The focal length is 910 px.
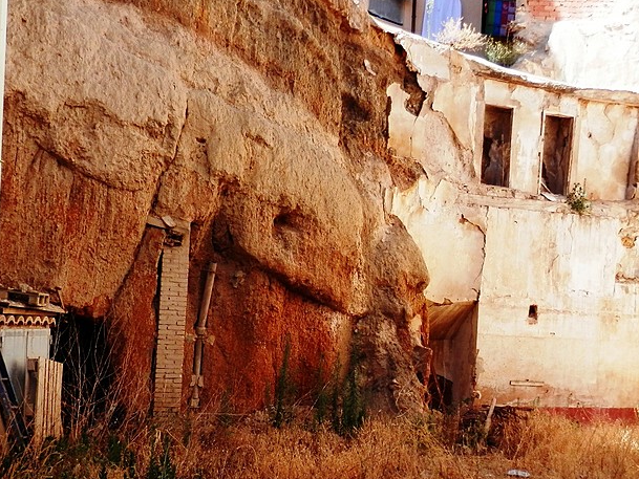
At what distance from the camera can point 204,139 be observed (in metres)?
10.7

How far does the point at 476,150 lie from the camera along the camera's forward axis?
15987mm

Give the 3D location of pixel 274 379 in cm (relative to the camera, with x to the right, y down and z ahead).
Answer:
(-57, 176, 1147)

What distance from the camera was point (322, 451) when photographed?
9.82 metres

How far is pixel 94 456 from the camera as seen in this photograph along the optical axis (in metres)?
7.95

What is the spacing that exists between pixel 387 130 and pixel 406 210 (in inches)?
50.9

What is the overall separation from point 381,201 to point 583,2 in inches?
392

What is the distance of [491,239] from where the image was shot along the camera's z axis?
1552 cm

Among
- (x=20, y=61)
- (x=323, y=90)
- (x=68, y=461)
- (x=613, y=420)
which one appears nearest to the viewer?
(x=68, y=461)

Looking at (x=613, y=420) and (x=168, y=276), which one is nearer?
(x=168, y=276)

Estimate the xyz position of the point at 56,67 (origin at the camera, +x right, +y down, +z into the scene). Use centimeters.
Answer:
(-266, -174, 915)

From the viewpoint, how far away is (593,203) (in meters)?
16.5

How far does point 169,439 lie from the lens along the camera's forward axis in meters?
9.02

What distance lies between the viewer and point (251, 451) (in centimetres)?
951

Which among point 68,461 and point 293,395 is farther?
point 293,395

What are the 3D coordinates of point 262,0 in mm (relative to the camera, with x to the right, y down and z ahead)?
(-775, -3268, 12313)

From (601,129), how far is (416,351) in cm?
658

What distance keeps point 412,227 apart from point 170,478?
8077 millimetres

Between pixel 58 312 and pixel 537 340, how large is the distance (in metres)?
9.12

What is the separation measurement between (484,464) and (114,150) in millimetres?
5817

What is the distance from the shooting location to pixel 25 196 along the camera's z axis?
913cm

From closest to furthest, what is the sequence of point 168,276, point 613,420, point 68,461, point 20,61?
point 68,461
point 20,61
point 168,276
point 613,420

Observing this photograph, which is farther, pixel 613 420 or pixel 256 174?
pixel 613 420
